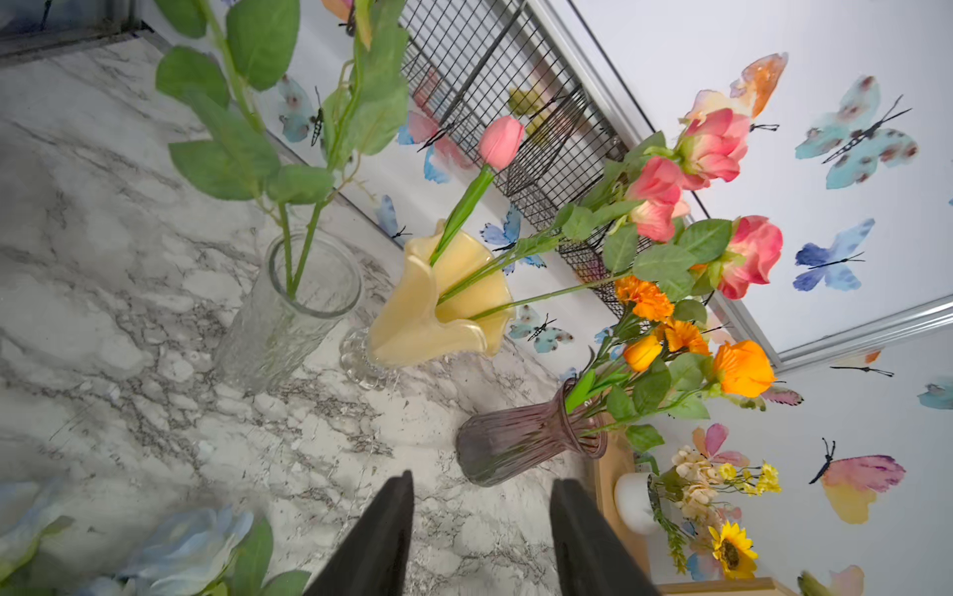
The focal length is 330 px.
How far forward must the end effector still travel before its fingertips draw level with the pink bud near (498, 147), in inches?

That'd be 10.7 inches.

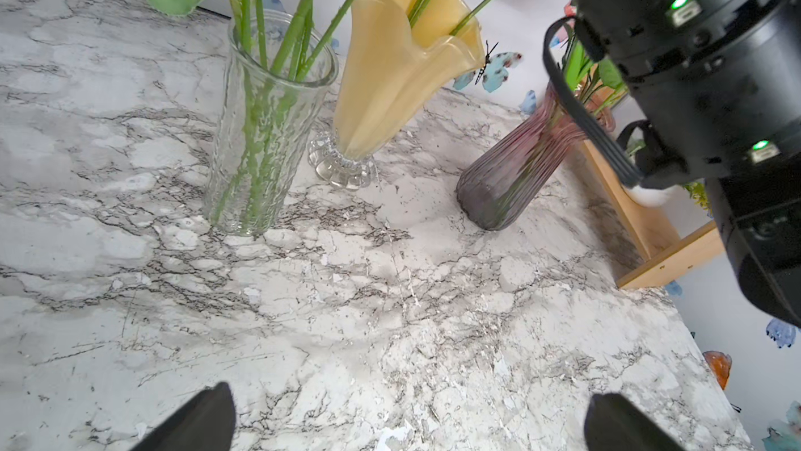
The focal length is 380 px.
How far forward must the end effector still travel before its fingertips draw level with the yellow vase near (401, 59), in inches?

That'd be 10.9 inches.

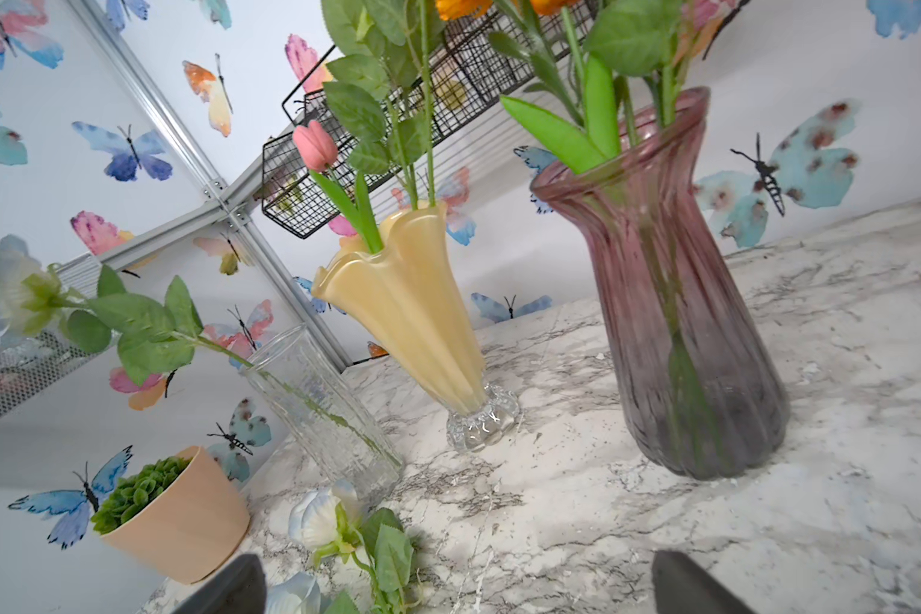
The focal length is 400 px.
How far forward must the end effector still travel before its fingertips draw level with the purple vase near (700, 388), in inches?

That'd be 5.9 inches.

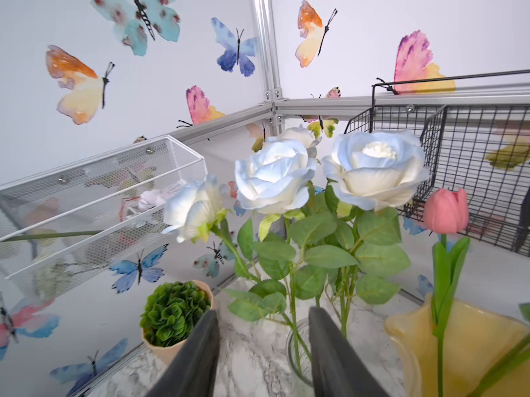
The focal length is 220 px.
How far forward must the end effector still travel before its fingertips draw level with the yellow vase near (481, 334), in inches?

That'd be 3.6 inches.

